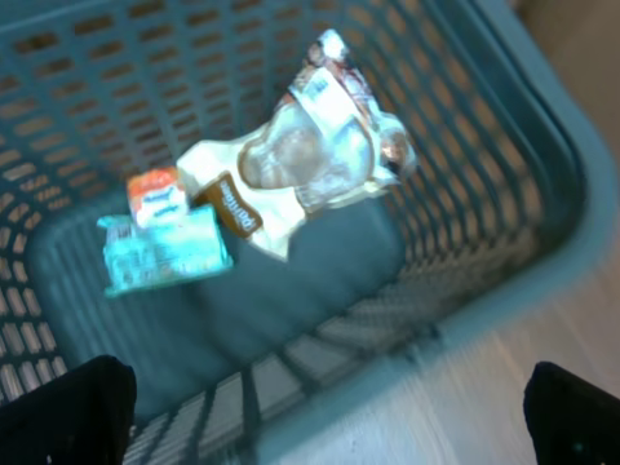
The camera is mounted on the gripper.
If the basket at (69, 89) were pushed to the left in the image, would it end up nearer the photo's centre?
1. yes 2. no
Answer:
2
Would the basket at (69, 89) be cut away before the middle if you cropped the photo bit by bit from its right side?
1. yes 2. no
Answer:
2
